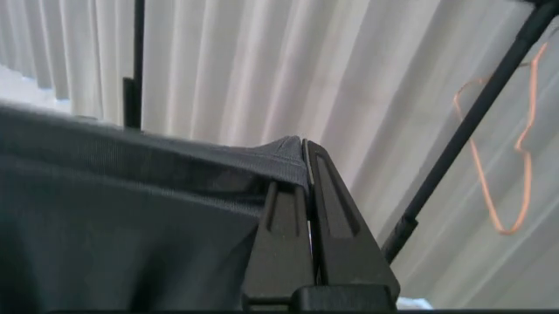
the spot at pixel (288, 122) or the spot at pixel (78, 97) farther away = The spot at pixel (78, 97)
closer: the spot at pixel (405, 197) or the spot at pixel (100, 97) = The spot at pixel (405, 197)
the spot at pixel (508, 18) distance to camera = 80.0 centimetres
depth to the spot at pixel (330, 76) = 109.7 centimetres
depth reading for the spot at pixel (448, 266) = 111.2 centimetres
